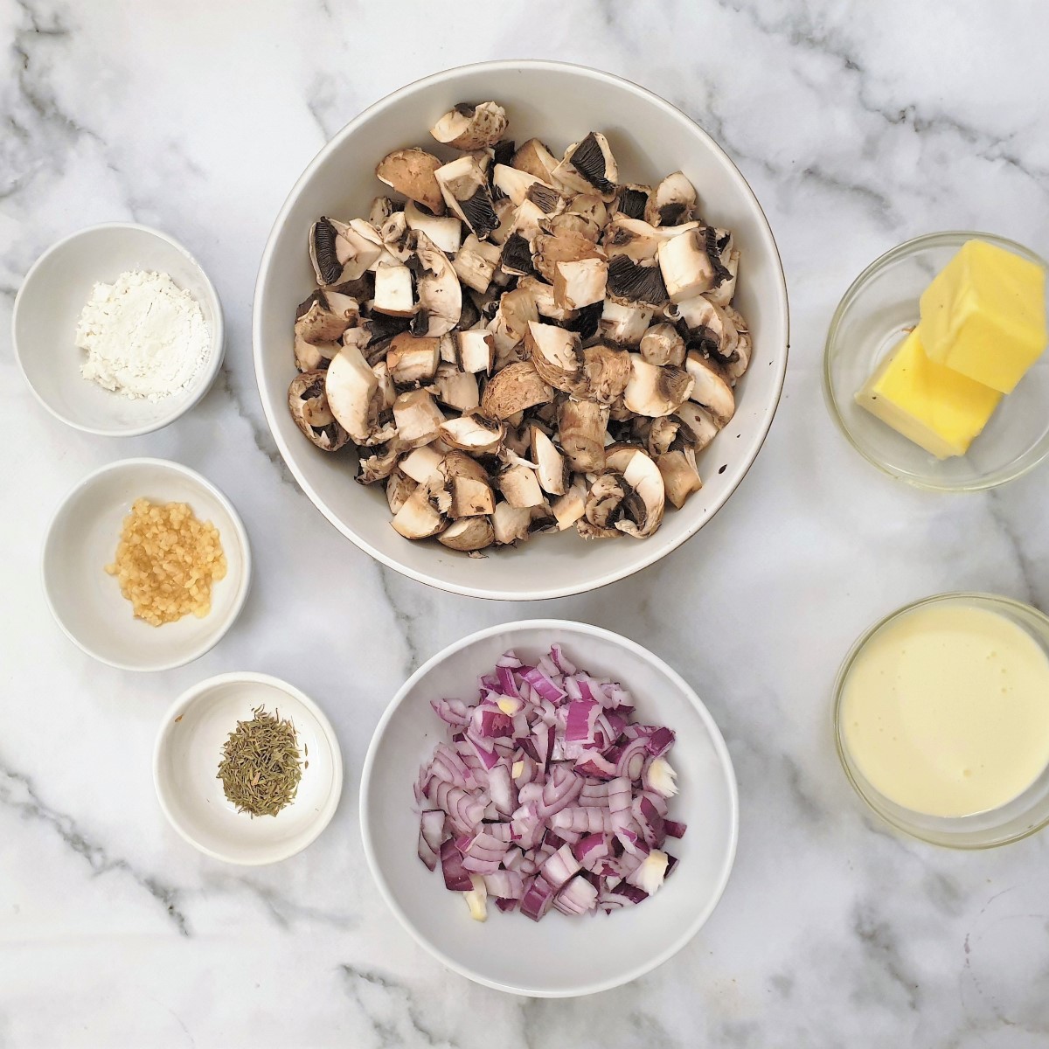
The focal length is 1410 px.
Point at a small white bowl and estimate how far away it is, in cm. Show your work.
Location: (552, 937)
Endpoints: (367, 757), (723, 890)
Size in pixels = √((723 − 367)² + (890 − 757)²) = 380 px
Physical size ≈ 16.5 cm
Depth = focal length × physical size / size in pixels = 1410 × 16.5 / 380 = 61.2 cm
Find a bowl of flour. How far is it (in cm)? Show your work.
Location: (119, 329)
Endpoints: (49, 250), (188, 409)
Size in pixels = √((188 − 49)² + (409 − 250)²) = 211 px
Physical size ≈ 9.6 cm
Depth = focal length × physical size / size in pixels = 1410 × 9.6 / 211 = 64.2 cm
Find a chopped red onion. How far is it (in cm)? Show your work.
Location: (546, 793)
Endpoints: (456, 698), (645, 898)
Size in pixels = √((645 − 456)² + (898 − 698)²) = 275 px
Physical size ≈ 12.0 cm
Depth = focal length × physical size / size in pixels = 1410 × 12.0 / 275 = 61.5 cm
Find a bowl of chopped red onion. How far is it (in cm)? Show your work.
Location: (550, 809)
Endpoints: (405, 683), (694, 932)
Size in pixels = √((694 − 405)² + (932 − 683)²) = 381 px
Physical size ≈ 16.6 cm
Depth = focal length × physical size / size in pixels = 1410 × 16.6 / 381 = 61.4 cm
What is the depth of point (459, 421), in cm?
56.1
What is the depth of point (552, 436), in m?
0.573
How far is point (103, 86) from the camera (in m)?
0.651
